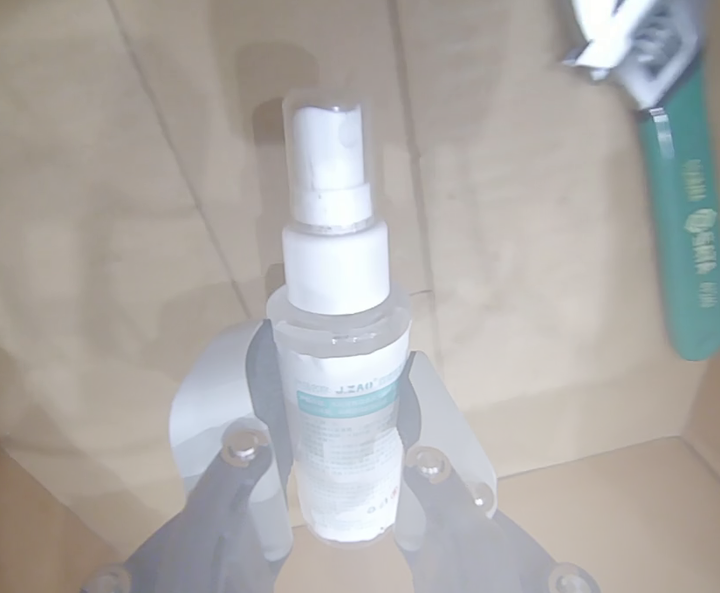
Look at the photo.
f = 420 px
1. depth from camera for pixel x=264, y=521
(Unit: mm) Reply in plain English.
About 87 mm.
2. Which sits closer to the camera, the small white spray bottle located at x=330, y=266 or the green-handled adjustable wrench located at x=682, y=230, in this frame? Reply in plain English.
I'd say the small white spray bottle.
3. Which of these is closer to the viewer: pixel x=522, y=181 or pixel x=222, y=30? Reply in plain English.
I'd say pixel x=222, y=30.
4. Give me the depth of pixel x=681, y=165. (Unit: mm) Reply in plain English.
131 mm, roughly.
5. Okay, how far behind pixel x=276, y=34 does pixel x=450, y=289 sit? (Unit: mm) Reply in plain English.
About 40 mm further away.
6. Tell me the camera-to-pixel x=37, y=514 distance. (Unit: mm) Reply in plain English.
Approximately 163 mm.
